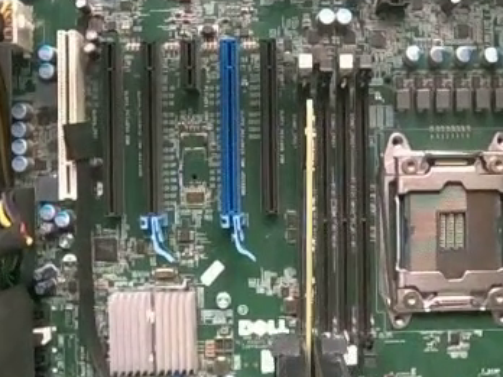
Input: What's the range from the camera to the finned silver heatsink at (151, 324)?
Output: 0.290 m
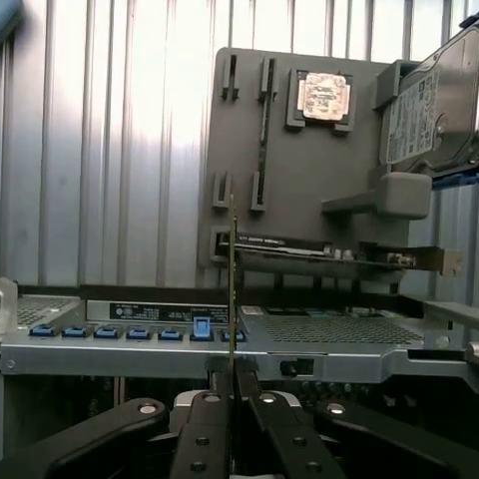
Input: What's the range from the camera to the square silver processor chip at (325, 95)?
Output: 0.367 m
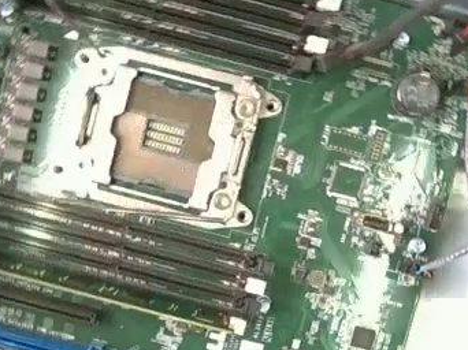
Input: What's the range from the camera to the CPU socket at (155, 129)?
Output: 0.261 m
